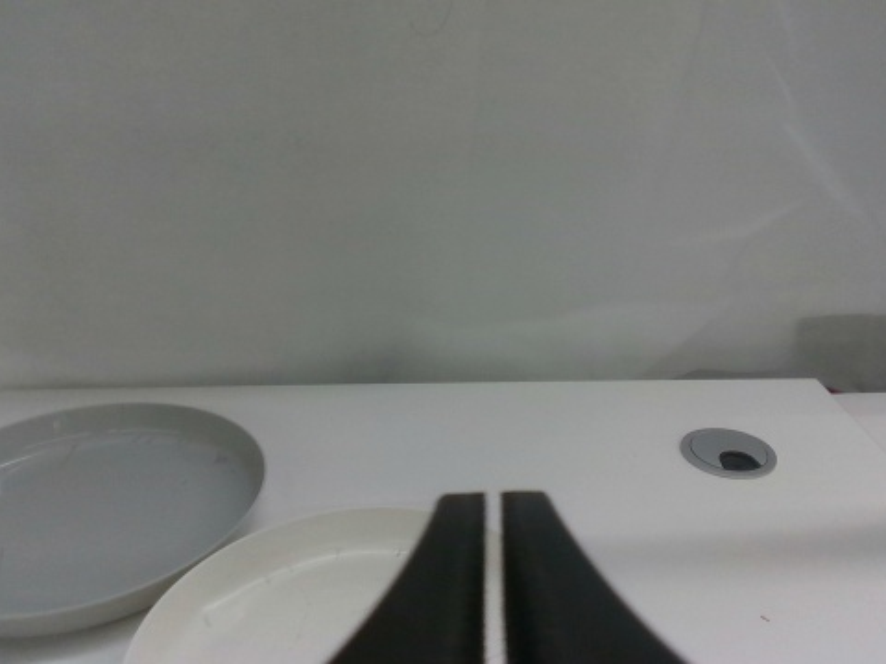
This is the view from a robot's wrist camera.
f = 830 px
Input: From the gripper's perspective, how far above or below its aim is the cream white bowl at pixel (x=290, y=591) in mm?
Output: Down: 173 millimetres.
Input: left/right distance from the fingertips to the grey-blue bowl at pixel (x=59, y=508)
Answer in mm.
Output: Left: 221 millimetres.
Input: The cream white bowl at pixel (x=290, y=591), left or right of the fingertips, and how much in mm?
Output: Left: 86 millimetres.
